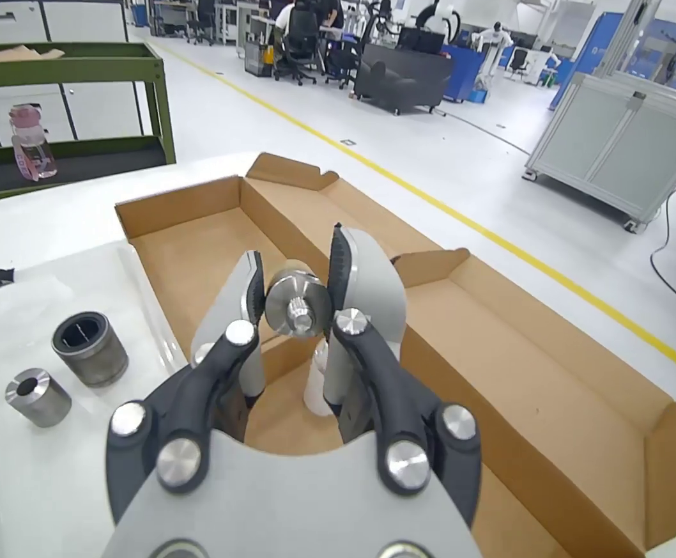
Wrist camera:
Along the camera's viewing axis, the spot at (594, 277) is 1.6 m out.
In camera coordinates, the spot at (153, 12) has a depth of 4.0 m.
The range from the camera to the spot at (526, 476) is 0.3 m.
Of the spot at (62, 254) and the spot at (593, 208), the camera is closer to the spot at (62, 254).
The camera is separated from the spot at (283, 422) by 0.3 m.
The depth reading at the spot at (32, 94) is 1.2 m.
